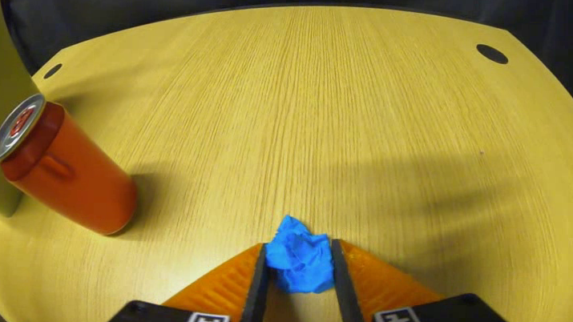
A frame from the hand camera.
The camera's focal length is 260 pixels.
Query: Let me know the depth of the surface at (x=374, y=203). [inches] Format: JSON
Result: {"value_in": 7.0}
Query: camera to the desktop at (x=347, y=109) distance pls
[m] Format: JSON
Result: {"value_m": 0.239}
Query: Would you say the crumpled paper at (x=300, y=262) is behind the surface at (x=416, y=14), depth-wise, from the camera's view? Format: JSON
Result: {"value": false}
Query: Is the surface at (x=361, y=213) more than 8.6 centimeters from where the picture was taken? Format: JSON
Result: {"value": true}
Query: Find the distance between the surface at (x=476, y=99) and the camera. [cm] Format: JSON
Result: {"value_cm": 23.8}
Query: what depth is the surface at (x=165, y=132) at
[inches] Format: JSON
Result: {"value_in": 9.3}
